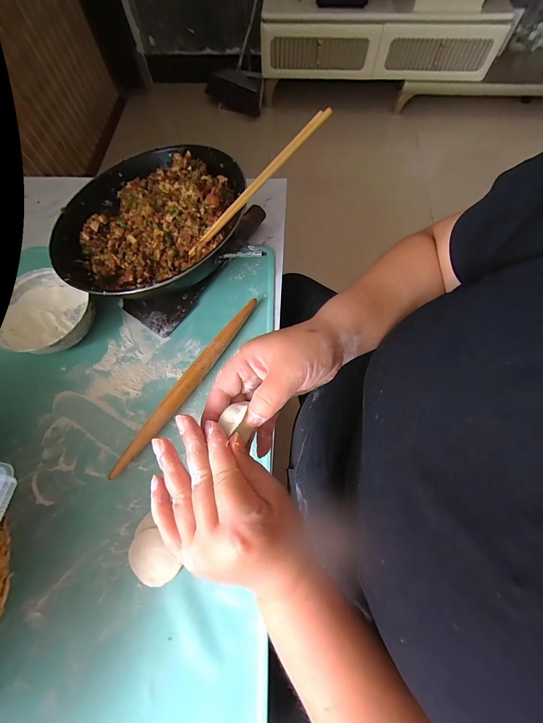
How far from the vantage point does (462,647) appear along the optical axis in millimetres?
126

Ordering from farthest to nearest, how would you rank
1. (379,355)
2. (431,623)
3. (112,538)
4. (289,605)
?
(112,538)
(379,355)
(289,605)
(431,623)

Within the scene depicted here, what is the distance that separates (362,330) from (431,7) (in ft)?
6.257

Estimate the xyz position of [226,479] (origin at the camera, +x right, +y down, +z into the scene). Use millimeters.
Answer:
(-28, 74, 170)

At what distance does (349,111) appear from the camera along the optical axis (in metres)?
1.515

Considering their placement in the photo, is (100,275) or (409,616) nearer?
(409,616)

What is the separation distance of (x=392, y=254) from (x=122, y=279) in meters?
0.373

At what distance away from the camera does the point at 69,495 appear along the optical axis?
368 mm

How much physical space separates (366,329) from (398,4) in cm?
188.8

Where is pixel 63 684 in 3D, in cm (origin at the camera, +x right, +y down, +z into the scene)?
(-23.1, 35.8, 30.1)

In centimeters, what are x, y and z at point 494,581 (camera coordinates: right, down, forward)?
(10.2, 10.1, 12.5)

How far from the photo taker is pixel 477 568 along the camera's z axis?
0.130 metres

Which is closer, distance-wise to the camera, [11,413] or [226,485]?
[226,485]

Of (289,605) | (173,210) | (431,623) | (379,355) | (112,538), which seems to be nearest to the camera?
(431,623)

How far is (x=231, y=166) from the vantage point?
43.6 cm

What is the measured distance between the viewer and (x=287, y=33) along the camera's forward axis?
1.315 meters

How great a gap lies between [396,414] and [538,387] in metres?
0.074

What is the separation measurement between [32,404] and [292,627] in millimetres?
470

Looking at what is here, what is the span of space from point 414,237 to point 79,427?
507mm

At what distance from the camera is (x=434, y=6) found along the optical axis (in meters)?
1.190

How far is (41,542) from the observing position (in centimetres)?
34.7

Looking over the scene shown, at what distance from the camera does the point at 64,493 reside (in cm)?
37.0

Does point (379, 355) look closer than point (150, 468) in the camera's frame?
Yes
